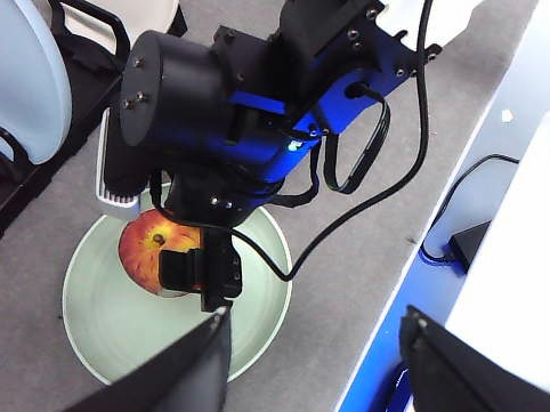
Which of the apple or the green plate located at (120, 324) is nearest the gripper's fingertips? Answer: the apple
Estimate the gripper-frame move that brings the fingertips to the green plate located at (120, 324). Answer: left by 178 mm, down by 181 mm, forward by 300 mm
